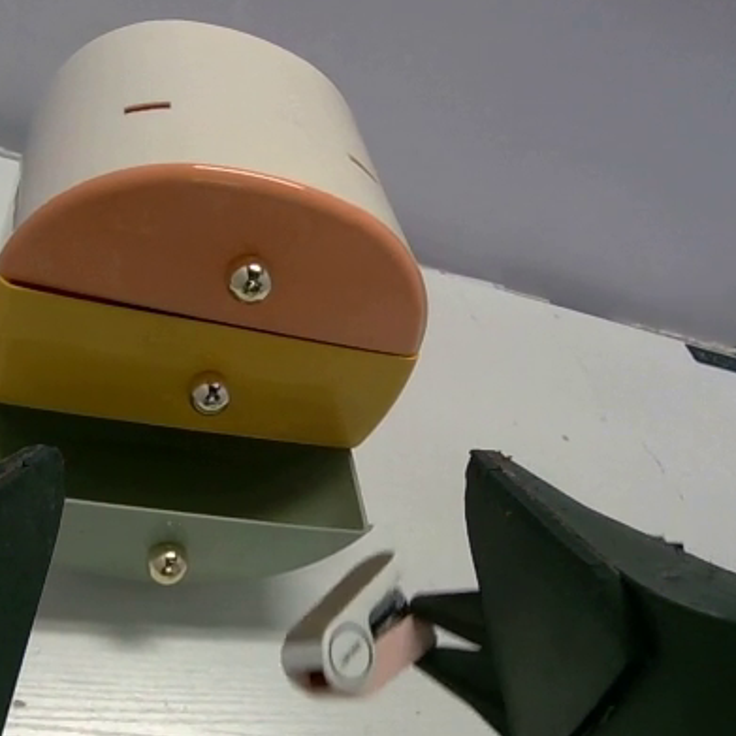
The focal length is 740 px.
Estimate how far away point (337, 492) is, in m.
0.439
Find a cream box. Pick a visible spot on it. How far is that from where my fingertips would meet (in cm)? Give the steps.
Where the fingertips would meet: pixel (260, 465), depth ≈ 14.9 cm
Cream box: pixel (191, 100), depth ≈ 34.9 cm
Forward = object depth − fingertip depth = 34.9 − 14.9 = 20.0 cm
Right of the fingertips ≈ -4.0 cm
Down from the fingertips ≈ -15.0 cm
Distance = √(forward² + right² + down²) = √(20.0² + (-4.0)² + (-15.0)²) = 25.3 cm
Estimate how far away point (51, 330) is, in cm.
35.0
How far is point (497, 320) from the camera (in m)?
0.801
